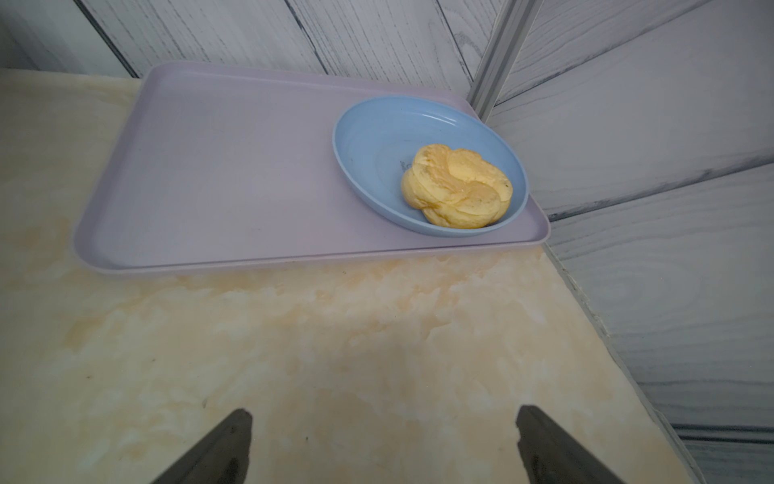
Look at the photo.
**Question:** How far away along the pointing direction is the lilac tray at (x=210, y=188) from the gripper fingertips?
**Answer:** Looking down the gripper's axis, the fingertips are behind the lilac tray at (x=210, y=188) by 15.0 centimeters.

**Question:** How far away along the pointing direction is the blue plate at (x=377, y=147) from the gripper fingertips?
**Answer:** Looking down the gripper's axis, the fingertips are behind the blue plate at (x=377, y=147) by 23.5 centimeters.

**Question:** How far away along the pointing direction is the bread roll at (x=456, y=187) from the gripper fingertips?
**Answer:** Looking down the gripper's axis, the fingertips are behind the bread roll at (x=456, y=187) by 15.8 centimeters.

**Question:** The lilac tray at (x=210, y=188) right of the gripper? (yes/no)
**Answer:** no

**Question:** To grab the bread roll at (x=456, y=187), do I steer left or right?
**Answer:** In the photo, the bread roll at (x=456, y=187) is found to the right of the gripper.

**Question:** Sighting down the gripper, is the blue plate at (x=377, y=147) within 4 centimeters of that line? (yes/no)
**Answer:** no

